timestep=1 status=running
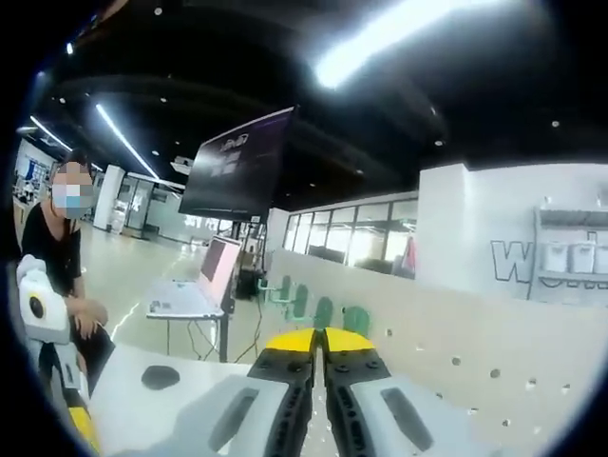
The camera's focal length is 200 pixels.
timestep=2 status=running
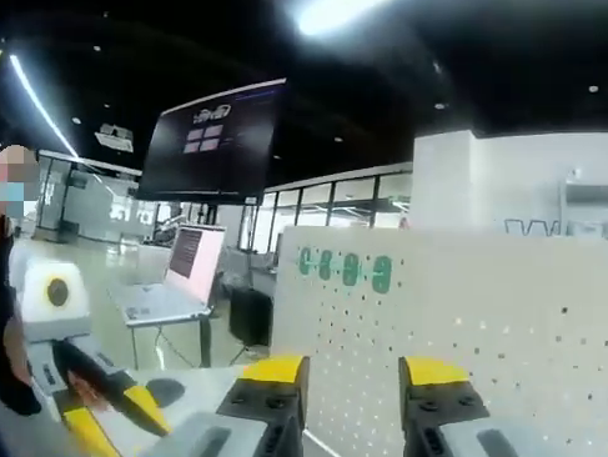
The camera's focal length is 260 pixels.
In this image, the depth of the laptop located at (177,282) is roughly 0.81 m.
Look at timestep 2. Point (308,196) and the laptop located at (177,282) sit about 4.47 m from each other.
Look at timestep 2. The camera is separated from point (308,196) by 5.17 m.
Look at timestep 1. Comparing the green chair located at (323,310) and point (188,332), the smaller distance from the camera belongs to the green chair located at (323,310).
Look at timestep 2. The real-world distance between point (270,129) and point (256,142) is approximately 0.05 m.
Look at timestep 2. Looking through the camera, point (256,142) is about 0.63 m away.
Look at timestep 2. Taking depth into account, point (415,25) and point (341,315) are 2.20 m apart.
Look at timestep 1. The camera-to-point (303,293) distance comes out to 0.23 m.
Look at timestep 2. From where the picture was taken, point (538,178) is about 1.73 m away.
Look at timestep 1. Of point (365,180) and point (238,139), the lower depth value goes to point (238,139).
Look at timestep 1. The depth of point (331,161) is 3.20 m.
